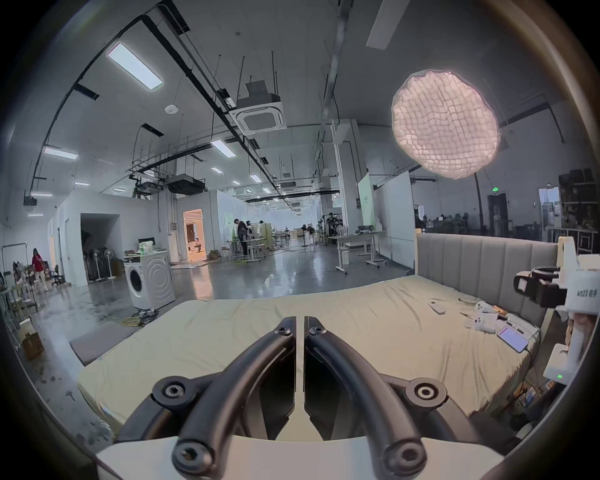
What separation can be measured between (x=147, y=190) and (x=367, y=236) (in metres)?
8.34

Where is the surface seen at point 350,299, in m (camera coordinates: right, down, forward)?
(0.321, 0.379, 1.081)

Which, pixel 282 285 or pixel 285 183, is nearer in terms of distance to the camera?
pixel 282 285

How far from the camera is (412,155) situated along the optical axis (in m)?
1.19

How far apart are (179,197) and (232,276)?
563.3 cm

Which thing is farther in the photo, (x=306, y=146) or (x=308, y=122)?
(x=306, y=146)

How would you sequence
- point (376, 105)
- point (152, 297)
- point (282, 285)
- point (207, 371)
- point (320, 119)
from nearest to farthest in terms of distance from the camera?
point (207, 371) < point (152, 297) < point (282, 285) < point (376, 105) < point (320, 119)

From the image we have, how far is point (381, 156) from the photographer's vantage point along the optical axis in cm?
684.4

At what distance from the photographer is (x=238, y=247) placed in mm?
6839

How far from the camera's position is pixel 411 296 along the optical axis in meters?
0.94

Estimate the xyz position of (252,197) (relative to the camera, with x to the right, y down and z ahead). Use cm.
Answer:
(-217.6, -199.8, 778.1)

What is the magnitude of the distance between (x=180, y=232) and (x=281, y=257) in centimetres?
479.8

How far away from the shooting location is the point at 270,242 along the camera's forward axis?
7.26 meters

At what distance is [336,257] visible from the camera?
16.667 feet

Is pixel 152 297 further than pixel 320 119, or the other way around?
pixel 320 119

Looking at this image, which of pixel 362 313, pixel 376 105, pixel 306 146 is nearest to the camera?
pixel 362 313

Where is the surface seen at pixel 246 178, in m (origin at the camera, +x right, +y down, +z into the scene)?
(-2.506, -2.860, 7.667)

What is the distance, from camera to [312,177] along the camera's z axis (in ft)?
25.88

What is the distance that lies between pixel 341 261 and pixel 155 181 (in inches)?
305.64

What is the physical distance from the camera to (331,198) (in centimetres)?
755.6

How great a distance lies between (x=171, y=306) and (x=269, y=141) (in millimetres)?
7362

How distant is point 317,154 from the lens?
744.0cm

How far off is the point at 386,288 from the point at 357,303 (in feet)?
0.99
